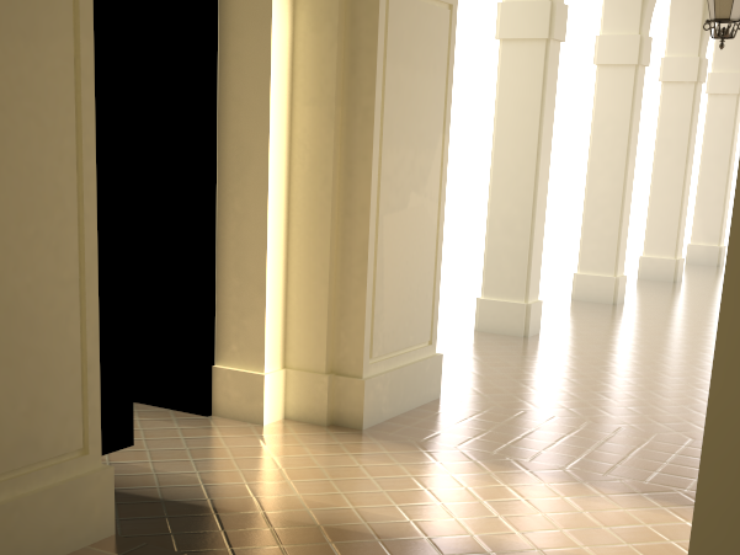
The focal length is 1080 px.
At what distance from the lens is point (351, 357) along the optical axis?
8.89m

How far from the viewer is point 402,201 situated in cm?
916

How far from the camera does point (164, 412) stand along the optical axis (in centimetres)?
911

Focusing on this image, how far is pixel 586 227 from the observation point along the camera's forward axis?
1715 cm

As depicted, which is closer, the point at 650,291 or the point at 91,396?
the point at 91,396

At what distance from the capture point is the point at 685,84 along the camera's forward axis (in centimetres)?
2006

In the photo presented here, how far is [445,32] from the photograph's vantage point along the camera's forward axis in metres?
9.54

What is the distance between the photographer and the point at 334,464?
7.83m

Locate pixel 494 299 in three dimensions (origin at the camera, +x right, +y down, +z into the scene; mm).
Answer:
(1583, 294, 13860)

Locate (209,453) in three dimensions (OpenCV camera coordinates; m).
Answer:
(-1.20, 1.31, 7.97)

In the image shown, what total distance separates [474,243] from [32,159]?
71.0 ft

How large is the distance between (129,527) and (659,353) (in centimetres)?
823

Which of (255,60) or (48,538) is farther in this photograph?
(255,60)

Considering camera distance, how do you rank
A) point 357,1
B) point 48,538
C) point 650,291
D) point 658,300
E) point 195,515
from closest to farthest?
point 48,538, point 195,515, point 357,1, point 658,300, point 650,291

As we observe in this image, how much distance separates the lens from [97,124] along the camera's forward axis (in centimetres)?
751

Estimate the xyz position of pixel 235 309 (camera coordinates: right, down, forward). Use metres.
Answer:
(-1.11, 0.27, 8.92)

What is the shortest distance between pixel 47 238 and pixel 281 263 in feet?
11.1

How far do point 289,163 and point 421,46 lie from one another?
1.47 metres

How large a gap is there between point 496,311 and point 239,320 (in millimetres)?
5598

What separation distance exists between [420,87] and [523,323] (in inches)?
202

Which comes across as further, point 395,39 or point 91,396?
point 395,39

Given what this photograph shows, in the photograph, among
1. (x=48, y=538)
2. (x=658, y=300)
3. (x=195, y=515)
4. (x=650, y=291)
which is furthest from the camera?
(x=650, y=291)

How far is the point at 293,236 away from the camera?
894cm
